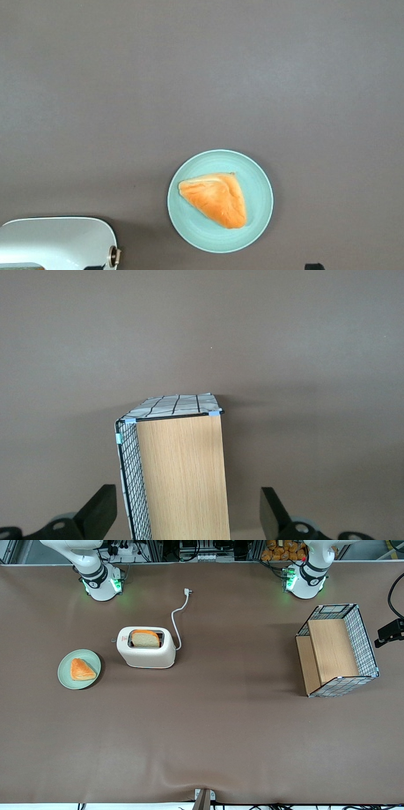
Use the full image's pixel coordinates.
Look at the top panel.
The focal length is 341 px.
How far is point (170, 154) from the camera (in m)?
0.657
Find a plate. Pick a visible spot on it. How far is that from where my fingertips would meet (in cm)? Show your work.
Where the fingertips would meet: at (207, 262), depth ≈ 15.5 cm
Plate: at (253, 219), depth ≈ 65.9 cm
Forward = object depth − fingertip depth = 65.9 − 15.5 = 50.4 cm
Right of the fingertips ≈ 5.8 cm
Down from the fingertips ≈ 8.9 cm
Straight-line distance = √(forward² + right² + down²) = √(50.4² + 5.8² + 8.9²) = 51.5 cm
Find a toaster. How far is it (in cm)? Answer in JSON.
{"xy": [32, 241], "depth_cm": 54.2}
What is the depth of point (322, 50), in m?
0.647
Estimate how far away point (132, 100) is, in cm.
64.8
